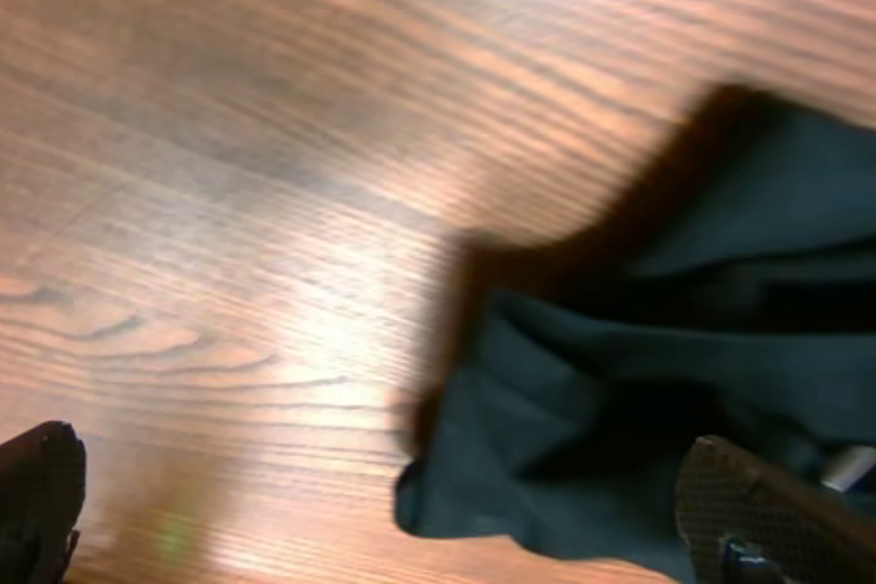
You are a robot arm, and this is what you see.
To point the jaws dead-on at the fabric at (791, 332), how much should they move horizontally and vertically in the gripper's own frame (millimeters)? right 161 millimeters, then down 70 millimeters
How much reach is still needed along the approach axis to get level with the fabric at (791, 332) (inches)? 5.3 inches
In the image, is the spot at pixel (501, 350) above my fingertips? yes
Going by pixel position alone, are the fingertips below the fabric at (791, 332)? yes
